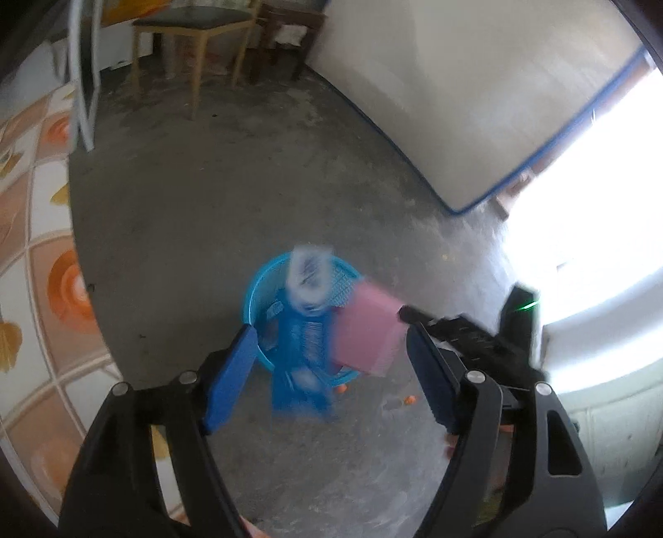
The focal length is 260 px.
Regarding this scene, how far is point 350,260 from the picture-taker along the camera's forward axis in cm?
78.7

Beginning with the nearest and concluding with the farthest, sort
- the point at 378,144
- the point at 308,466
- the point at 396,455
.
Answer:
the point at 308,466, the point at 396,455, the point at 378,144

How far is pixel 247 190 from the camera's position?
748 mm

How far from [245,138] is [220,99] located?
320 mm

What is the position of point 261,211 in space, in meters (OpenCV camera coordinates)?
(-0.215, -0.155, 0.735)

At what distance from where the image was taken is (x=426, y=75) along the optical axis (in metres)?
0.876

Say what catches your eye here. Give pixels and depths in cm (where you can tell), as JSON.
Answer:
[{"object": "mattress", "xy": [477, 91], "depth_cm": 76.9}, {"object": "blue plastic basket", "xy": [259, 302]}, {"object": "blue toothpaste box", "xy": [307, 331]}, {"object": "wooden chair", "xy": [199, 49]}]

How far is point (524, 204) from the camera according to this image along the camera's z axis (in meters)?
1.615

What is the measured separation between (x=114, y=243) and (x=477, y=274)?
1.379m

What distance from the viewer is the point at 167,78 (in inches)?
32.51

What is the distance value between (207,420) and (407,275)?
0.847 meters

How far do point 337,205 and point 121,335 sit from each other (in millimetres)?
773

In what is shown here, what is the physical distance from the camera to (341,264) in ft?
1.644

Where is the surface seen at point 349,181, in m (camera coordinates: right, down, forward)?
(0.063, -0.311, 0.938)

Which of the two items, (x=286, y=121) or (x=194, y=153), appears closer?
(x=194, y=153)

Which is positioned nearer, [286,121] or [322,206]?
[322,206]

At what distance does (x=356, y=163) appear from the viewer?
1.010m

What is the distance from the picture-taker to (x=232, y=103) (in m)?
0.896
